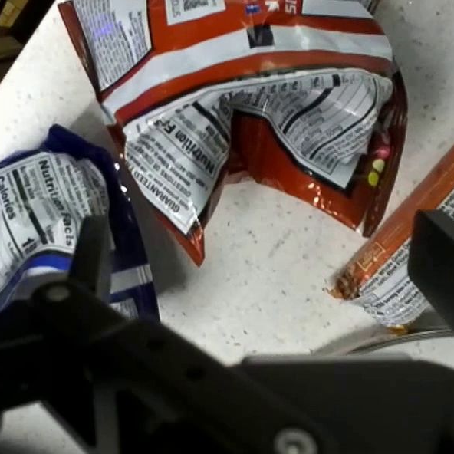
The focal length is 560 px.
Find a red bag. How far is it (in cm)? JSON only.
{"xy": [237, 60], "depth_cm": 22.7}
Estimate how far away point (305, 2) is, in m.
0.232
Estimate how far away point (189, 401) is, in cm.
8.0
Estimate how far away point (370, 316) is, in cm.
29.5
